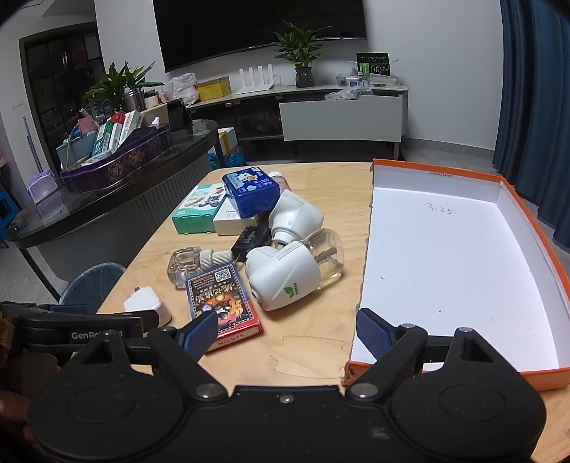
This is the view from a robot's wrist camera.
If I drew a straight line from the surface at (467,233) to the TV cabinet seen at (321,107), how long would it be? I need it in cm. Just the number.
107.3
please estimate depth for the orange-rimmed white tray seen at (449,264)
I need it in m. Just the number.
0.257
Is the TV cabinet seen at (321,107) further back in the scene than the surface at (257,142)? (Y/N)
N
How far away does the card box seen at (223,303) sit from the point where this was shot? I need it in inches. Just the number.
9.3
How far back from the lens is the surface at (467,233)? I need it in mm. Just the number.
290
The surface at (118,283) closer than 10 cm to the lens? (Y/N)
N
